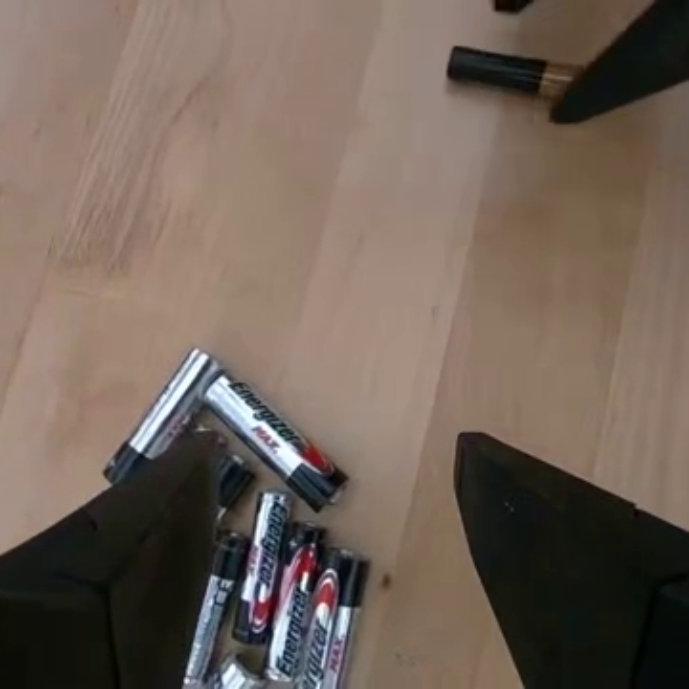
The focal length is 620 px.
Q1. With depth held fixed, what translation aligns the gripper with the small battery at <257, 596>, in cm? Round it. Number only. Use signs: + is right and down.
A1. (-2, +7)

Q2. On which side, left or right, of the fingers is the labelled battery at <171, 412>?
A2. left

Q3. Is the small battery at <257, 596> still farther away than 2 centimetres along the line the tool tip is pointing?
A3. Yes

